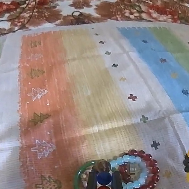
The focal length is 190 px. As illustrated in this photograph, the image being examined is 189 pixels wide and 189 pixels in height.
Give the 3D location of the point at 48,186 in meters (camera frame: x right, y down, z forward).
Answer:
(-0.072, 0.137, 0.252)

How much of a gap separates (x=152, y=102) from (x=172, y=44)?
312 millimetres

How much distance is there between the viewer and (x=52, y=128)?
33.0 centimetres

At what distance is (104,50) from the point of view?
511 mm

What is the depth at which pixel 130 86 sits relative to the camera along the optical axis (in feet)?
1.338

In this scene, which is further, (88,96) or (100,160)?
(88,96)

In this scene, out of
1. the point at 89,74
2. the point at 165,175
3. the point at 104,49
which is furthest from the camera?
the point at 104,49

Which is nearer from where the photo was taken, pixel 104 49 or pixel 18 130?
pixel 18 130

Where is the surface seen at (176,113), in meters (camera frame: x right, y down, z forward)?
(0.168, 0.034, 0.359)

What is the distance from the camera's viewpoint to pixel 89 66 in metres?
0.456

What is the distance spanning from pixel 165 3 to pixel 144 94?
63.3cm

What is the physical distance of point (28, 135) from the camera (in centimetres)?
31.5

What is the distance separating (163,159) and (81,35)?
1.428 feet

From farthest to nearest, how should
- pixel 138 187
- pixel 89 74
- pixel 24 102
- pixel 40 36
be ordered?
pixel 40 36
pixel 89 74
pixel 24 102
pixel 138 187

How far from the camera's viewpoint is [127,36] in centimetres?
58.3

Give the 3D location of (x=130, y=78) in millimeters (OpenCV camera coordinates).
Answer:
(83, -38, 428)

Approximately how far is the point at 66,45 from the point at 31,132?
0.292 metres

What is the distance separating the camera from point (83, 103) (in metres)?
0.372

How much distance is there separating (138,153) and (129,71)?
0.713ft

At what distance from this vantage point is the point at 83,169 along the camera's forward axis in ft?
0.908

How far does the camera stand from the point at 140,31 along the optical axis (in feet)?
2.049

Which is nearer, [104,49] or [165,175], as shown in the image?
[165,175]

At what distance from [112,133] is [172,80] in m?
0.223
